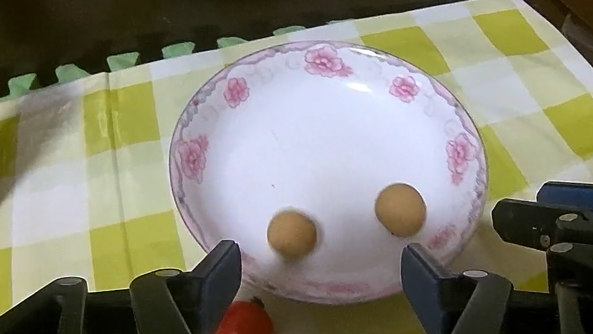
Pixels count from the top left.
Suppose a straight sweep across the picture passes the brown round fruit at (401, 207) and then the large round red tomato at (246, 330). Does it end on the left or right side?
left

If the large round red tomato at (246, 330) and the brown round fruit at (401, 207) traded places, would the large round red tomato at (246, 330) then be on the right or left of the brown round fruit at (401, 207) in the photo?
right

